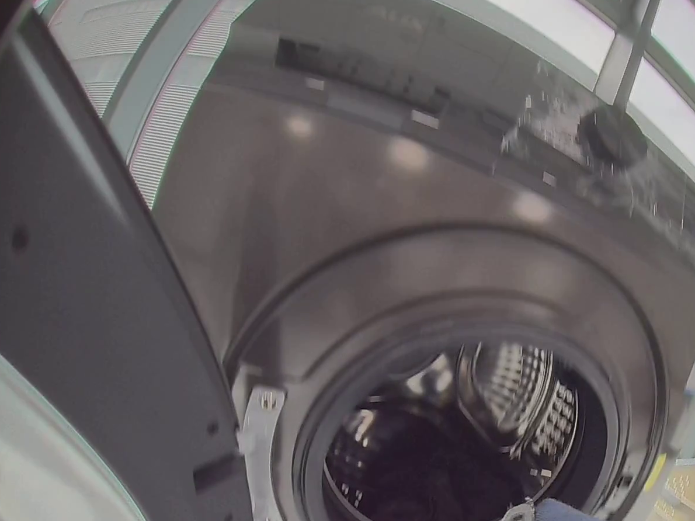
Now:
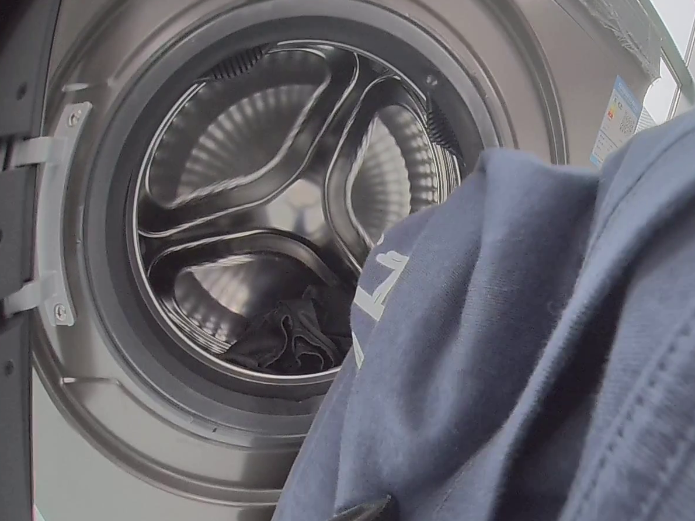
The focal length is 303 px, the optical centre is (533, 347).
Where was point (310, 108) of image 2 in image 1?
hidden
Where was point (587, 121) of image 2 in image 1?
[684, 361]
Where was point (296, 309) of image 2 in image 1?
[435, 480]
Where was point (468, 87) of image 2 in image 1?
[596, 372]
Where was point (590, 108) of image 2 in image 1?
[687, 350]
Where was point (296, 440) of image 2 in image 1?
out of view
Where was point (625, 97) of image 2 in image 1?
out of view
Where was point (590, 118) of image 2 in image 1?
[686, 358]
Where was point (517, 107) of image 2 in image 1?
[630, 371]
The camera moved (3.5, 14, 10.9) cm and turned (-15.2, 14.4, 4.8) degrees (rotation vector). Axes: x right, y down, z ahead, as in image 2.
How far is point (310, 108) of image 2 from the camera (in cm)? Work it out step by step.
Match in image 1: hidden, so can't triangulate
Estimated depth ~ 29.2 cm
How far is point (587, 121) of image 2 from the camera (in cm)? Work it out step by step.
Match in image 1: (684, 361)
Lens distortion: too large to triangulate
Estimated depth ~ 26.4 cm
